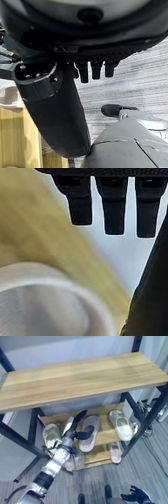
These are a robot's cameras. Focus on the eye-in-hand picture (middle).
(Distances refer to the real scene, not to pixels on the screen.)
**Question:** Based on this photo, what's the distance between point (146, 194) and point (6, 330)? No need to be exact.
**Answer:** roughly 13 cm

**Question:** Based on this photo, what's the distance between point (160, 268) and point (153, 186)? No need to be exact.
**Answer:** roughly 8 cm

**Question:** Based on this photo, what's the distance between point (145, 334) and point (157, 268)? No need to be exact.
**Answer:** roughly 2 cm

**Question:** Determine whether point (6, 330) or point (145, 334) is closer to the camera.
**Answer:** point (145, 334)

